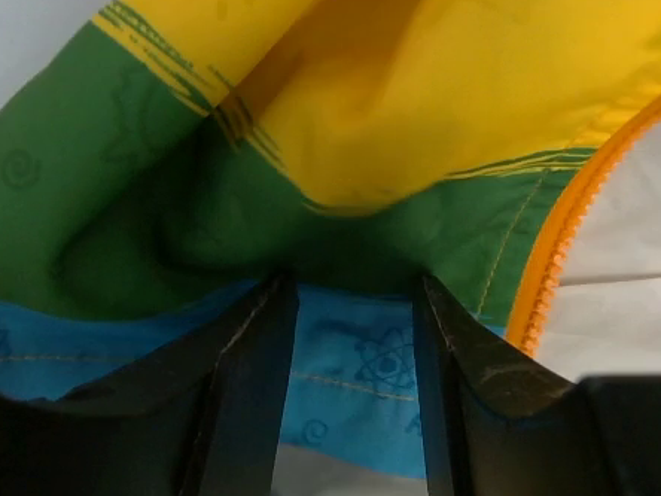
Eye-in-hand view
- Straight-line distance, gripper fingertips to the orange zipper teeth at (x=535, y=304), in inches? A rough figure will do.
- 2 inches
